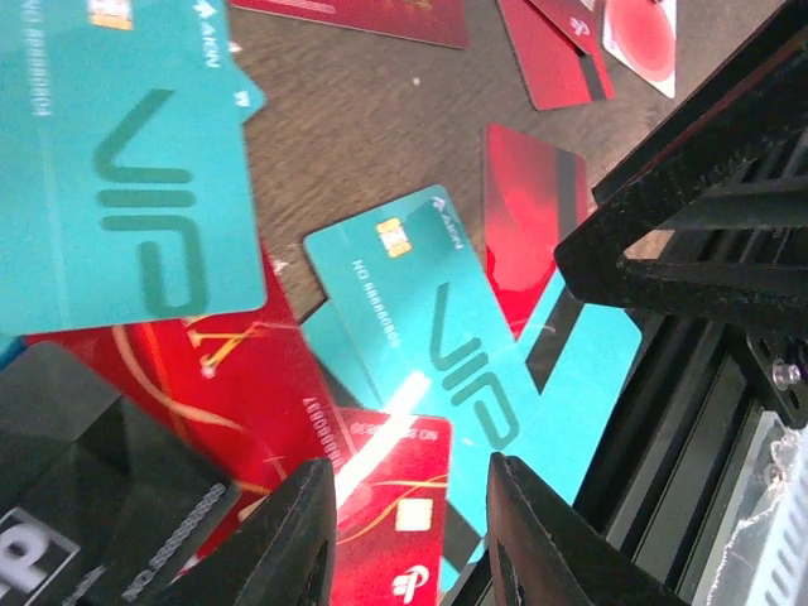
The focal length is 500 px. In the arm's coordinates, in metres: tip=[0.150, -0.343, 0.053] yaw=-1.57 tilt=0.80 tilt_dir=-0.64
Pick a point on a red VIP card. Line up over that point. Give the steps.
Red VIP card: at (436, 22)
Spot straight below the gripper: (332, 465)
Error right in the picture ≈ 0.036 m
Error up in the picture ≈ 0.146 m
Picture right, in the arm's axes = (cos(yaw), sin(yaw)) = (cos(-1.57), sin(-1.57)) = (0.001, -1.000)
Picture up, in the arm's axes = (-sin(yaw), cos(yaw)) = (1.000, 0.001)
Move = error right × picture right + error up × picture up = 0.036 × (0.001, -1.000) + 0.146 × (1.000, 0.001) = (0.146, -0.036) m
Target = tip + move = (0.150, -0.343) + (0.146, -0.036) = (0.296, -0.379) m
Distance to move = √(0.146² + (-0.036)²) = 0.150 m
Lined up to begin with (within 0.02 m)? 0.150 ≥ 0.02, so no
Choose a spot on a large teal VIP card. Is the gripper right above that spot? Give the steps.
Large teal VIP card: at (128, 224)
Spot straight below the gripper: (332, 465)
Error right in the picture ≈ -0.051 m
Error up in the picture ≈ 0.057 m
Picture right, in the arm's axes = (cos(yaw), sin(yaw)) = (cos(-1.57), sin(-1.57)) = (0.001, -1.000)
Picture up, in the arm's axes = (-sin(yaw), cos(yaw)) = (1.000, 0.001)
Move = error right × picture right + error up × picture up = -0.051 × (0.001, -1.000) + 0.057 × (1.000, 0.001) = (0.057, 0.051) m
Target = tip + move = (0.150, -0.343) + (0.057, 0.051) = (0.207, -0.292) m
Distance to move = √(0.057² + 0.051²) = 0.076 m
Lined up (within 0.02 m)? 0.076 ≥ 0.02, so no
